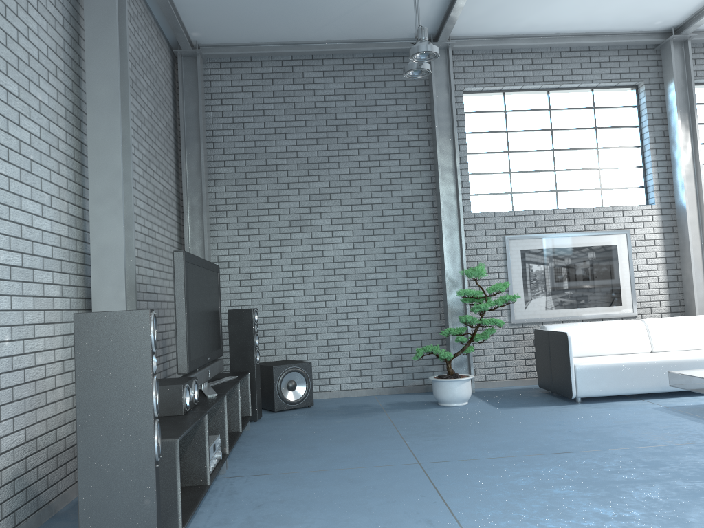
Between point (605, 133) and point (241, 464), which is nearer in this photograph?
point (241, 464)

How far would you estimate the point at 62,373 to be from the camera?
3449 millimetres

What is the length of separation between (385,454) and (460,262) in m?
3.11

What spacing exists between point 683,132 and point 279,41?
15.6 feet

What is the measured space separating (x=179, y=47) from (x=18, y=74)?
3.81 metres

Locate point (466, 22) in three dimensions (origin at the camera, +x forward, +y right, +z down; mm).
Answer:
(6593, 1238, -2613)

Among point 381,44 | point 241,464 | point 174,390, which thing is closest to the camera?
point 174,390

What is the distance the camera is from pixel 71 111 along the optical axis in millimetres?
3793

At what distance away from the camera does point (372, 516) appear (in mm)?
2936

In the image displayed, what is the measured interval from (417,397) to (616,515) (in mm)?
3779

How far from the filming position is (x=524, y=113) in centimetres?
738

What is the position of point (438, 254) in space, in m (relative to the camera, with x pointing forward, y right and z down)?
(6.99, 1.00, -0.11)

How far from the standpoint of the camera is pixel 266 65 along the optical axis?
7036 millimetres

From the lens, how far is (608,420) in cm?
482

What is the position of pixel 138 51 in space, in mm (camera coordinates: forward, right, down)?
(5403, -1892, -1886)

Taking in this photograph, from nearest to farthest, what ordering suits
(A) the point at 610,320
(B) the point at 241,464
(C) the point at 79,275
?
(C) the point at 79,275
(B) the point at 241,464
(A) the point at 610,320

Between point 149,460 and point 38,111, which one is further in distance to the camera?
point 38,111

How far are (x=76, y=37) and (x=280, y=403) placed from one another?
12.2 feet

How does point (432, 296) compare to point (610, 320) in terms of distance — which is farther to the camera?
point (432, 296)

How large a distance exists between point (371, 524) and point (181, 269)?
185 cm

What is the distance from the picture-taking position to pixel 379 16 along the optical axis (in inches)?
250

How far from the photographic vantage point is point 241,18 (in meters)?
6.23

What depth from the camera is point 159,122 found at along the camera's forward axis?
605 cm
